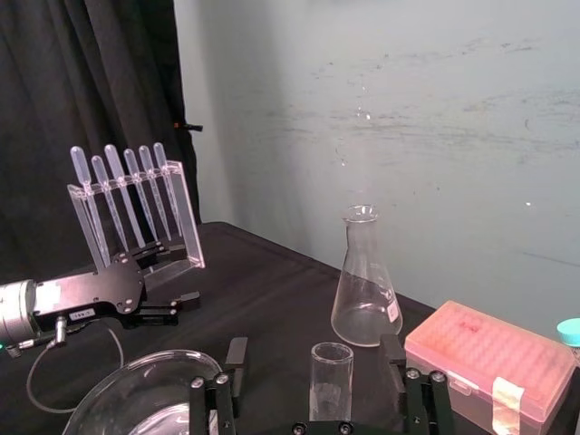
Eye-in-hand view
Prompt: What depth would a depth sensor at the camera report for the surface at (491, 184)?
Response: 615 millimetres.

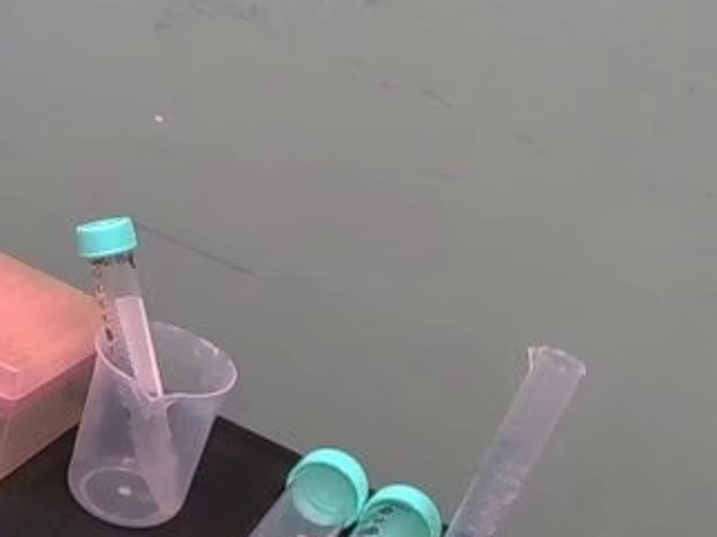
Prompt: What depth would a depth sensor at the camera report for the plastic cup @ (147, 447)?
Response: 326 millimetres.

